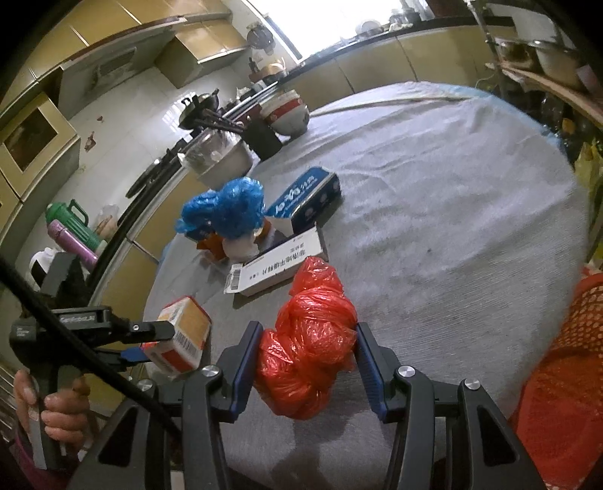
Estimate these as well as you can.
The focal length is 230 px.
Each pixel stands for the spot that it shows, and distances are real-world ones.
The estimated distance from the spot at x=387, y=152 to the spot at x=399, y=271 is 0.19 m.
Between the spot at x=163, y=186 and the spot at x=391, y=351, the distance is 0.86 m.
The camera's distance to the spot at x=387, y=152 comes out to 0.27 m.
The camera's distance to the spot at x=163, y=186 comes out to 0.68 m.
